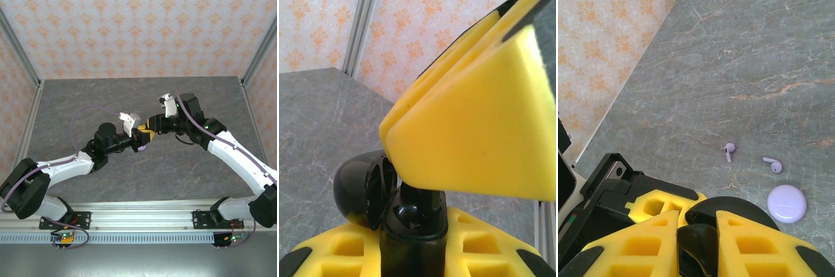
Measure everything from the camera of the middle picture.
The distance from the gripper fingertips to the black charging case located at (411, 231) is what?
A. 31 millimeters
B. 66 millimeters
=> A
